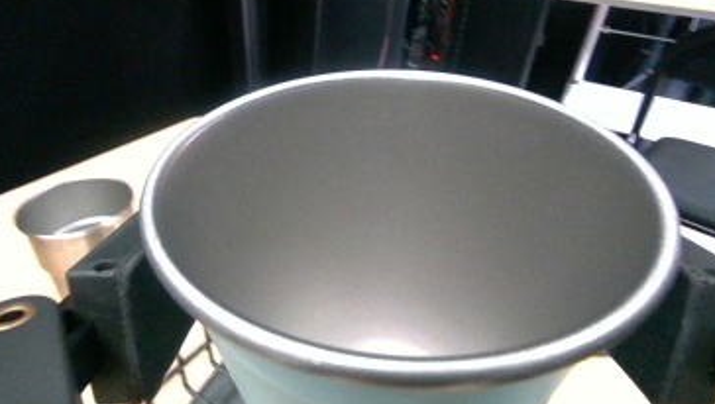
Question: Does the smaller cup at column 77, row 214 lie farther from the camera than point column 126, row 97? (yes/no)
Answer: No.

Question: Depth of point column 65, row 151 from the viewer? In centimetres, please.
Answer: 115.8 centimetres, roughly.

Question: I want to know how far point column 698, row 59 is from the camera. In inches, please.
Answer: 29.4 inches or so.

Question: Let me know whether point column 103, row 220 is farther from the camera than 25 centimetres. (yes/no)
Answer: Yes.

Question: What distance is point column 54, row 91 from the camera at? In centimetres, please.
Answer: I'd say 107.6 centimetres.

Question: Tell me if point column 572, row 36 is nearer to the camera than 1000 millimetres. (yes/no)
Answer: No.

